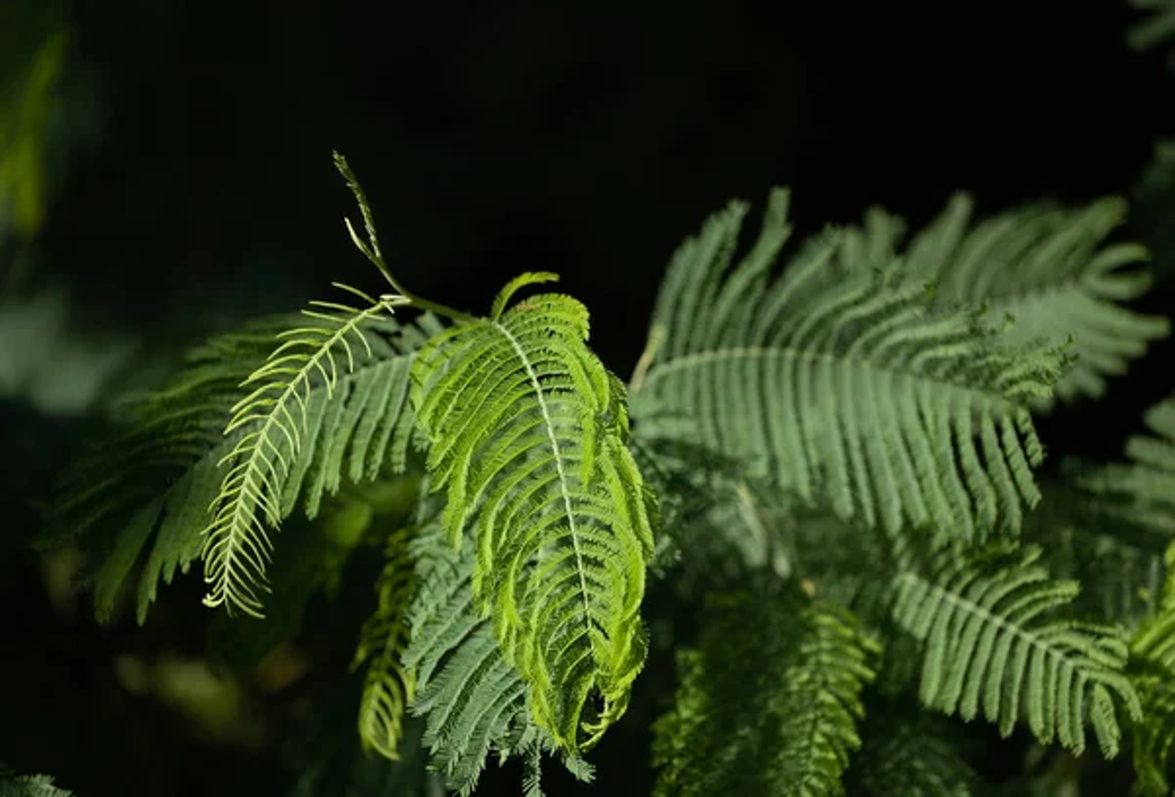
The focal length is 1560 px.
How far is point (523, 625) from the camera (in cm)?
30.3
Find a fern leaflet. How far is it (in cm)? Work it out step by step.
Position in the image: (543, 502)
Edge pixels: (500, 294), (598, 737)
Size in pixels = sqrt((598 - 500)^2 + (737 - 294)^2) = 454 px
Actual size: about 9.0 cm
Distance from the camera = focal length * actual size / size in pixels = 1560 * 9.0 / 454 = 30.9 cm
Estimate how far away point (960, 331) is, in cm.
36.9
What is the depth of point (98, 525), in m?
0.35
